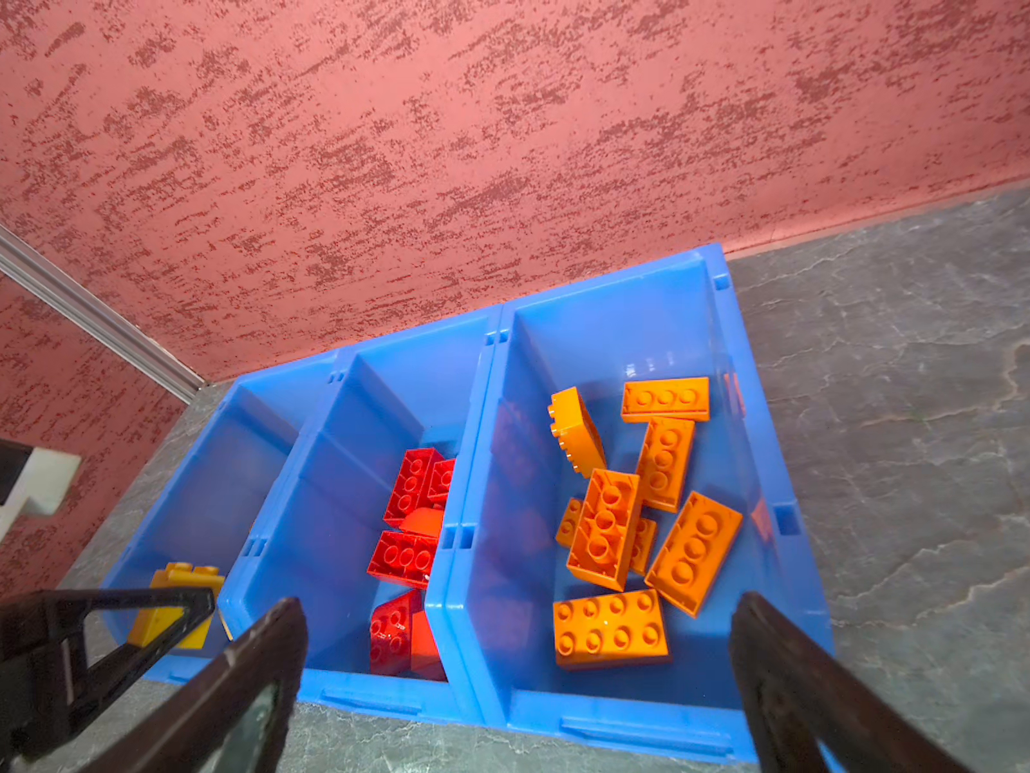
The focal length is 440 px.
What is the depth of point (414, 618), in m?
0.29
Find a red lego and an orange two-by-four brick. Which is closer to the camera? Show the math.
Red lego: pixel (402, 562), depth ≈ 33.9 cm
Orange two-by-four brick: pixel (689, 559), depth ≈ 26.2 cm
Comparison: 26.2 < 33.9
Answer: orange two-by-four brick
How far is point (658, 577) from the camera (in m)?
0.27
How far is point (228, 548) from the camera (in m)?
0.40
